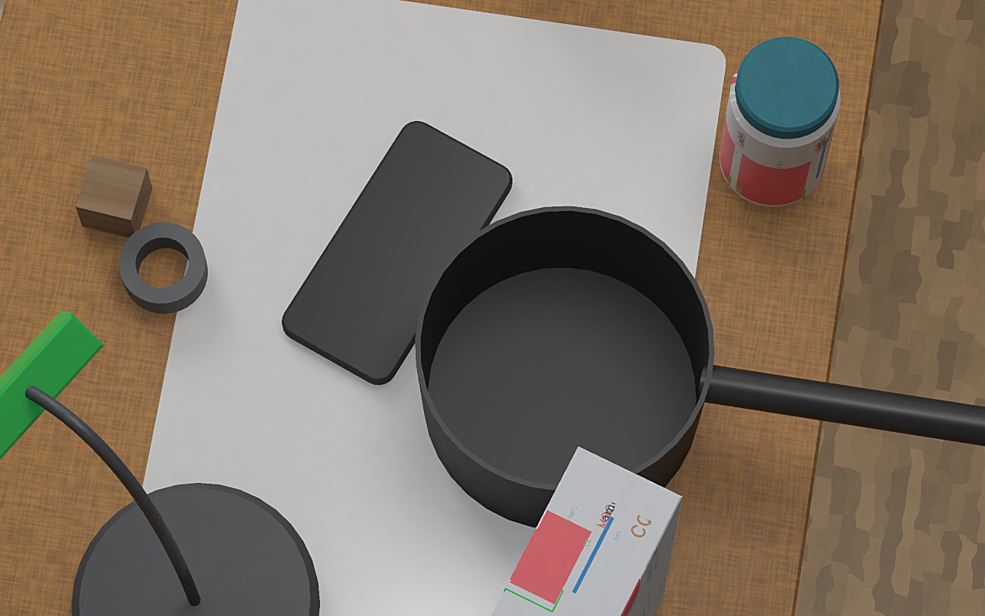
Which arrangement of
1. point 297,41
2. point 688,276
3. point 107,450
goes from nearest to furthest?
point 107,450 < point 688,276 < point 297,41

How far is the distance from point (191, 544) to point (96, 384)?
12.2cm

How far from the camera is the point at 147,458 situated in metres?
1.988

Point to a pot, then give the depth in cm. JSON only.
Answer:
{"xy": [599, 362], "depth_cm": 200.1}

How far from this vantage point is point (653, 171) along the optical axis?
2.045 metres

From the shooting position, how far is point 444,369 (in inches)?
78.74

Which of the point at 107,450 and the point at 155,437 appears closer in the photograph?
the point at 107,450

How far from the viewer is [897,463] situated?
9.255ft

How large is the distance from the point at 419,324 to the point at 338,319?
105mm

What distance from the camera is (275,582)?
1.944 m

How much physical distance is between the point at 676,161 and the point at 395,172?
171 millimetres

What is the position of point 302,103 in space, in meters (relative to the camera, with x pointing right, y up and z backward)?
(-0.116, 0.125, -2.059)

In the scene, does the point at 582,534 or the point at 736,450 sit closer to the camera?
the point at 582,534

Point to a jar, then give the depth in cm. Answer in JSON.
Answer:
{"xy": [779, 122], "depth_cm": 192.3}

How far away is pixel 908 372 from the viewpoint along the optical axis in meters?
2.847

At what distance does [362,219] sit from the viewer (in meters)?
2.026

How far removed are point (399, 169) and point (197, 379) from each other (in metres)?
0.177

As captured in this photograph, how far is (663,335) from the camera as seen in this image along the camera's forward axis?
200.7 centimetres

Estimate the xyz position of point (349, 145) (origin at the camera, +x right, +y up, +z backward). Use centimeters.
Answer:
(-8.7, 9.9, -205.0)
